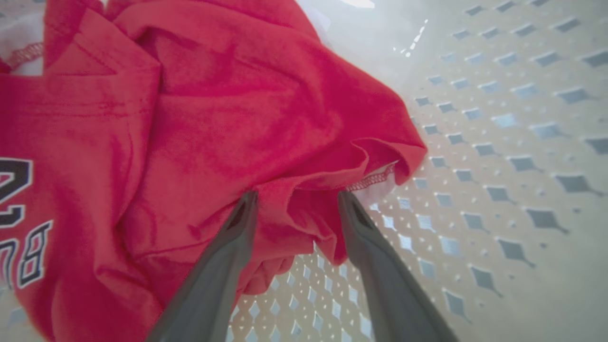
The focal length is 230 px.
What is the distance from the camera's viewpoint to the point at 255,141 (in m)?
0.099

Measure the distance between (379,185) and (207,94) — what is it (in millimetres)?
93

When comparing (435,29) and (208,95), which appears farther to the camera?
(435,29)

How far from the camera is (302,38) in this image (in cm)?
8.7

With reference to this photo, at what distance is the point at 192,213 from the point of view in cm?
9.3

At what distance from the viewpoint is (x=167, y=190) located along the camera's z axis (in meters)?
0.095

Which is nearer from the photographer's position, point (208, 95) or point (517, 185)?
point (517, 185)

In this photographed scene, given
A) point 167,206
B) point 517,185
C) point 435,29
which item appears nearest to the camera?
point 517,185

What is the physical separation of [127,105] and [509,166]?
0.140m

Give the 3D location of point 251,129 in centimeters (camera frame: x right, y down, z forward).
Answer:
(-2.2, -1.5, 9.8)

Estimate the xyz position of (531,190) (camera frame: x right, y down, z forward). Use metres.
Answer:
(0.067, 0.007, 0.066)

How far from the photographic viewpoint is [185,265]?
0.316 ft

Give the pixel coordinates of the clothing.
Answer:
(228, 109)

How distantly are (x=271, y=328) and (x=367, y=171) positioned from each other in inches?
3.95

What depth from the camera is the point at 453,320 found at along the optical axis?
7.1cm

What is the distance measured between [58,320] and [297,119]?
0.119m

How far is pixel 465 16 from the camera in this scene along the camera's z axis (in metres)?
0.101

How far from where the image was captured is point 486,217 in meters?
0.075
